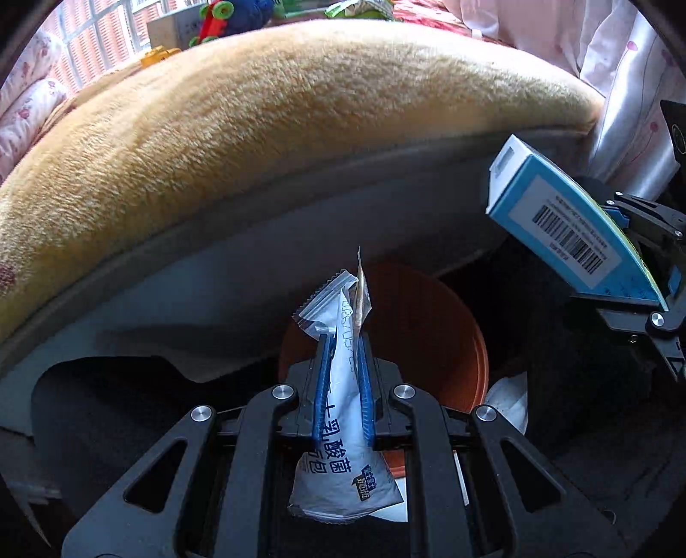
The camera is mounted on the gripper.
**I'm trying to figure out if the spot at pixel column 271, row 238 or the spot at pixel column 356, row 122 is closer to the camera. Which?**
Closer: the spot at pixel column 356, row 122

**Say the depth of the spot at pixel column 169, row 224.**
Maybe 9.6 centimetres.

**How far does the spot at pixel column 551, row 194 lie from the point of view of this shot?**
It's 8.9 centimetres away.

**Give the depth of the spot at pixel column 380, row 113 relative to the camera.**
About 10.5 centimetres from the camera.

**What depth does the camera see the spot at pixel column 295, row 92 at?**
Roughly 8.8 centimetres from the viewpoint.

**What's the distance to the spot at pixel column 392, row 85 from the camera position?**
About 10.0 centimetres.

